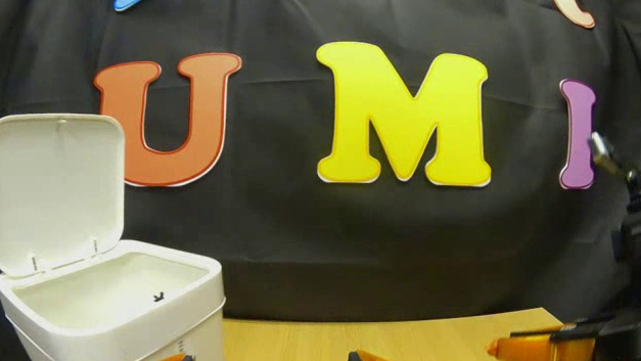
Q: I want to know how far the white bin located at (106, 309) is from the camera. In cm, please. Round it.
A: That's 32 cm.
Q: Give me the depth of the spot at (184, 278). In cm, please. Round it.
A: Maybe 34 cm.
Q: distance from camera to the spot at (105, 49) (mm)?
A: I'd say 542 mm.
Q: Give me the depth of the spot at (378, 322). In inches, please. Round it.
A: 25 in or so.
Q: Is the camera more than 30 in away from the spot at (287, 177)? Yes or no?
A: no
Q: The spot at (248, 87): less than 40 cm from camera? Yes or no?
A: no
